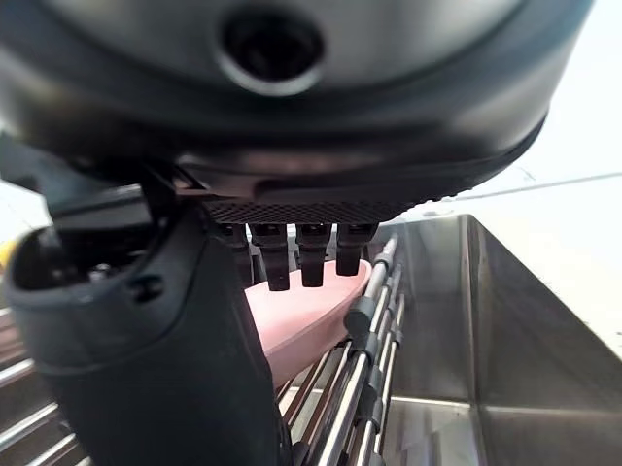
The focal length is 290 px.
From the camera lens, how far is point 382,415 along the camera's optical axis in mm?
128

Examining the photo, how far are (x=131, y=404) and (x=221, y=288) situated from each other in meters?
0.026

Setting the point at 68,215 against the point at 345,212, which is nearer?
the point at 68,215

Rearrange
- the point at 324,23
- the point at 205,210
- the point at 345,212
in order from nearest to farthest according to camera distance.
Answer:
the point at 324,23, the point at 205,210, the point at 345,212

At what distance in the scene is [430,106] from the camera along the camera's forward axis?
50 mm

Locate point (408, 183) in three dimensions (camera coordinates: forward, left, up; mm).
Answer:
(68, -23, 14)

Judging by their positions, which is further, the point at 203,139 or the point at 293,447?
the point at 293,447

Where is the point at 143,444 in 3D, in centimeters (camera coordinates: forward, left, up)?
(5.7, 3.2, -3.9)

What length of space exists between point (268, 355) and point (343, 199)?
0.302ft

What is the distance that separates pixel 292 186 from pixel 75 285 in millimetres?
44

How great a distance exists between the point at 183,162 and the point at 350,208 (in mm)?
45

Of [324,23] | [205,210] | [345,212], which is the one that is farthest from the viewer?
[345,212]

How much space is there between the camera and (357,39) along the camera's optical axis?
0.043 m

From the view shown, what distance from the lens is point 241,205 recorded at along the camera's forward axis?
0.082 metres

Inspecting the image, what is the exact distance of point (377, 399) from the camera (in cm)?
13.0

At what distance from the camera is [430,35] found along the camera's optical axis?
0.043 meters

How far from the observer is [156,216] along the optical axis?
55 millimetres

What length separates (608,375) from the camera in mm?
75

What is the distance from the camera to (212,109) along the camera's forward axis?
48 mm

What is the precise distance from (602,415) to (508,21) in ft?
0.309

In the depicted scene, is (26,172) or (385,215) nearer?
(26,172)

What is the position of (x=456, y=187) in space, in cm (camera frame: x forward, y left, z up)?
(7.1, -3.5, 1.4)

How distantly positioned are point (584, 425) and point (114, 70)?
0.135m
